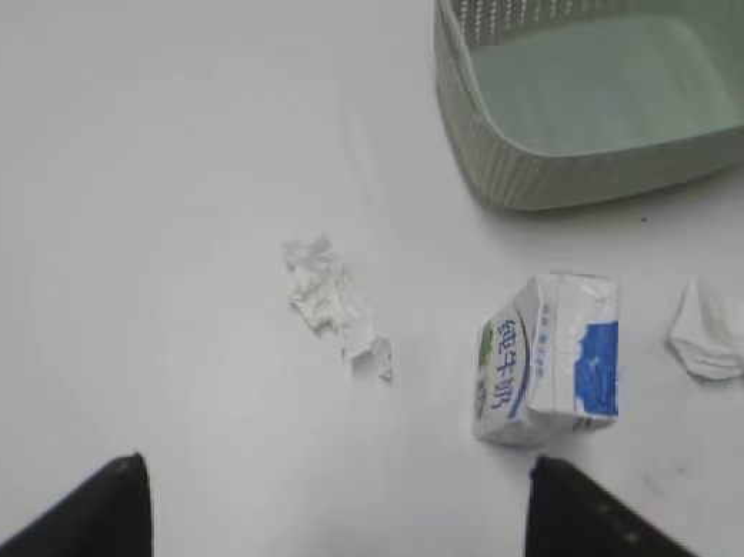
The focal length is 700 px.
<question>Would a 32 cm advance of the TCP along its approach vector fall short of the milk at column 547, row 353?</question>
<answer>no</answer>
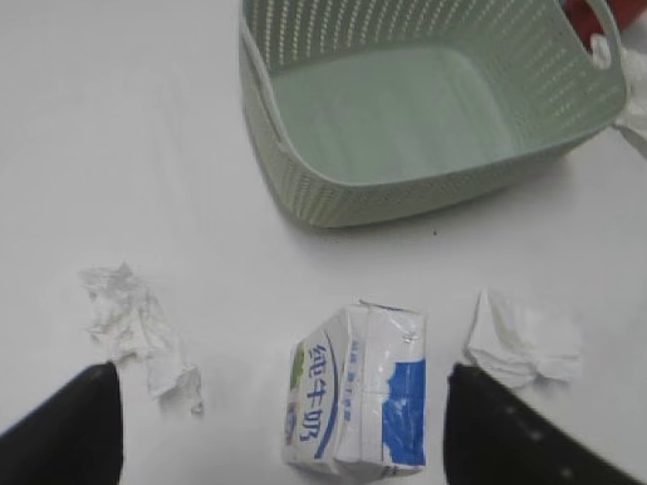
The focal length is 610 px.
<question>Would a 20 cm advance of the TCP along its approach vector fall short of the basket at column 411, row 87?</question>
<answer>yes</answer>
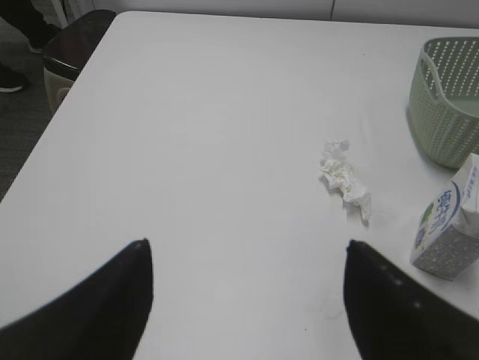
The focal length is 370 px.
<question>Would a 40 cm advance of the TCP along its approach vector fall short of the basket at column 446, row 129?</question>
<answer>no</answer>
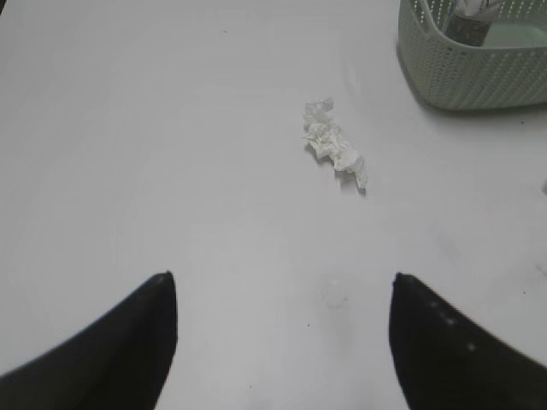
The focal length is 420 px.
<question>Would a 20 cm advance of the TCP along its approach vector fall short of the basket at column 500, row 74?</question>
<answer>yes</answer>
